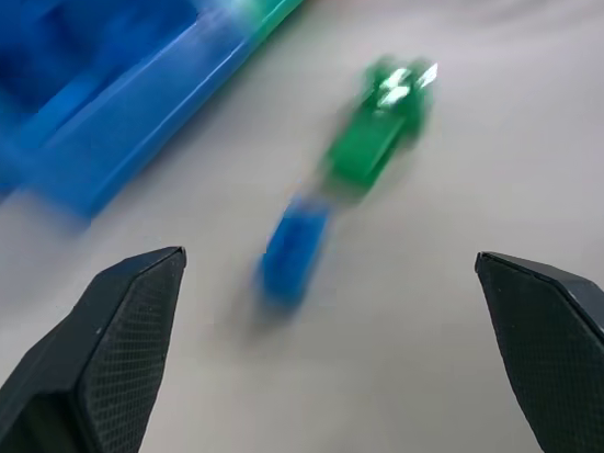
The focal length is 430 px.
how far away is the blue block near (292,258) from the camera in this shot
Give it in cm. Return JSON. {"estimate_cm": 15.3}
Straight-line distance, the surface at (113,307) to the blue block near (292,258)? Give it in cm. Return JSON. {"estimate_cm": 9.0}
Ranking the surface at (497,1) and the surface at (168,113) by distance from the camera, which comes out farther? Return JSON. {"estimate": "surface at (497,1)"}
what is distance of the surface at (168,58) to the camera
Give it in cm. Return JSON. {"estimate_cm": 18.2}
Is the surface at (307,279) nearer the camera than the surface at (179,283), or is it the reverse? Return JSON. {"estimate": "surface at (179,283)"}
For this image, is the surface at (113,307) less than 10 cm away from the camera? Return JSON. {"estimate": true}
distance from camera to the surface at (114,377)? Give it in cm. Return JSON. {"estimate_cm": 6.4}
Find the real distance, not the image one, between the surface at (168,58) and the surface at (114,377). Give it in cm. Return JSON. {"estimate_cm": 15.3}
